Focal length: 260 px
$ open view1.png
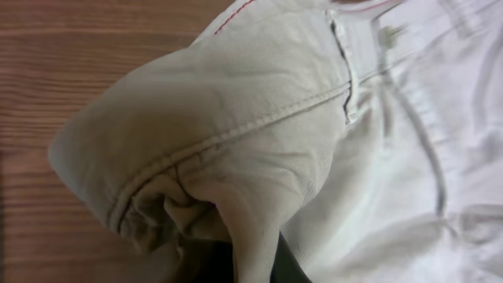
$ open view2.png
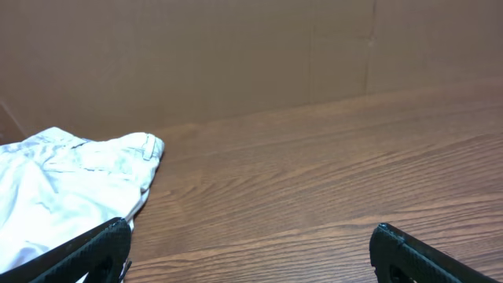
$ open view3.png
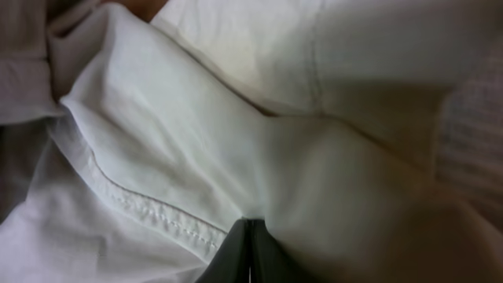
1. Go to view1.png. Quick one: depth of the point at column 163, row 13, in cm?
19.7
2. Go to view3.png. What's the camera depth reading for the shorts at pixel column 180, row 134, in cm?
12.6
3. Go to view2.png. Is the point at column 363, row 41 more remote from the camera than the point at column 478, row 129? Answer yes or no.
Yes
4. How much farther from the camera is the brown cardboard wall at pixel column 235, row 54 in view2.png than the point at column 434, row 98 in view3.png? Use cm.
46.3
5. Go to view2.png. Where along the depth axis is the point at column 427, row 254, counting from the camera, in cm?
6.9
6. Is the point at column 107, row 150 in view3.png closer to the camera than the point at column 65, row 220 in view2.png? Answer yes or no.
Yes
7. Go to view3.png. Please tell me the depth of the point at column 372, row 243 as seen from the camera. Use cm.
8.4
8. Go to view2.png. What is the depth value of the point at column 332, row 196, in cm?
34.8
